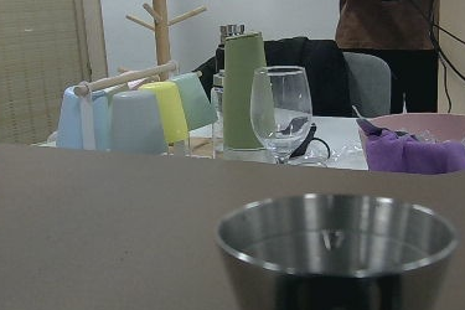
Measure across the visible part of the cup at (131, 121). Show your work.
Actual size ~ 6.4 cm
Opposite edges: (112, 121), (161, 121)
Size in pixels = 161 - 112 = 49 px
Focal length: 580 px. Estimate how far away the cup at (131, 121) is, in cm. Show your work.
Depth = focal length * actual size / size in pixels = 580 * 6.4 / 49 = 75.8 cm
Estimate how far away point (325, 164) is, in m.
0.938
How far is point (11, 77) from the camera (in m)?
1.765
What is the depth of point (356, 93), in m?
1.431
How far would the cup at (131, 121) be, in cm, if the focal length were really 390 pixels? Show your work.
Depth = focal length * actual size / size in pixels = 390 * 6.4 / 49 = 50.9 cm
